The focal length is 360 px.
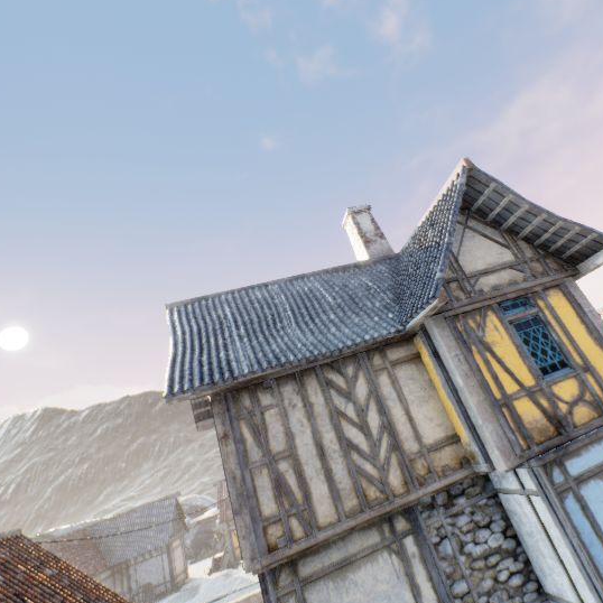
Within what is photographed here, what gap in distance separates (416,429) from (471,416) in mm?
1089

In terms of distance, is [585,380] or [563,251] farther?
[563,251]

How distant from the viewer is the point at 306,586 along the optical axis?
661 cm

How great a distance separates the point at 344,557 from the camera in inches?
270

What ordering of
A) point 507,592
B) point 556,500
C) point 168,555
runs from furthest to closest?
point 168,555 → point 507,592 → point 556,500

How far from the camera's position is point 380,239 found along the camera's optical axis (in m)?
12.1

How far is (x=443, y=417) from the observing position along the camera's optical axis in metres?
7.56

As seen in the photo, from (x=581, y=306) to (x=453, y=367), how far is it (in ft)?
12.1

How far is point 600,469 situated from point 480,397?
231 cm

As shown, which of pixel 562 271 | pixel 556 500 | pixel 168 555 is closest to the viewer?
pixel 556 500

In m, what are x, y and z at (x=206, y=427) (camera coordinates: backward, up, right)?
(-10.93, -3.70, -2.78)

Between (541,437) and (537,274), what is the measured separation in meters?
3.68

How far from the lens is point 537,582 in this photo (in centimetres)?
706

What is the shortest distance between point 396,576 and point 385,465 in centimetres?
189

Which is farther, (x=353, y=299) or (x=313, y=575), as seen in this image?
(x=353, y=299)

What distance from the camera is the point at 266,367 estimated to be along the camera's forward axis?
703 centimetres

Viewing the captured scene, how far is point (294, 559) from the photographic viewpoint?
6.75m

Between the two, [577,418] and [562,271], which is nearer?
[577,418]

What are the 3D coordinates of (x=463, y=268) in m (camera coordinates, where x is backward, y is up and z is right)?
(-8.11, 0.76, 3.73)

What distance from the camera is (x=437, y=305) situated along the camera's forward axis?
21.5 ft

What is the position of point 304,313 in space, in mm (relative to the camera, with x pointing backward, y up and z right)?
(-9140, -288, 81)

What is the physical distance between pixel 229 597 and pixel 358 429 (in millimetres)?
19866

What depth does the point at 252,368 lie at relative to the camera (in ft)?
23.3
